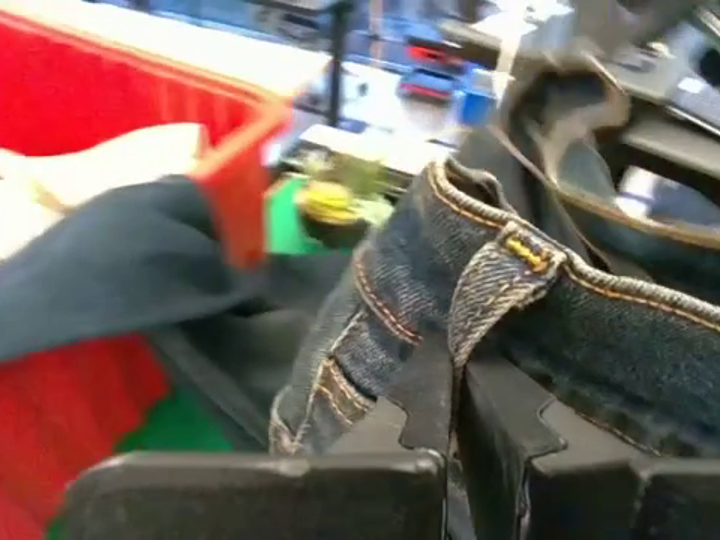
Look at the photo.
In this photo, of pixel (371, 422) and pixel (101, 161), the one closer to the camera is pixel (371, 422).
Measured point to point, pixel (371, 422) and pixel (477, 327) are 3.7 centimeters apart.
The depth of pixel (333, 98) is 225.4 centimeters.
The distance of pixel (333, 98) from pixel (416, 84) is about 90.7 centimeters.
Checking pixel (416, 84) against pixel (431, 228), the farther from the camera turns out to be pixel (416, 84).
From the lens, pixel (477, 327) is about 9.5 centimeters away.
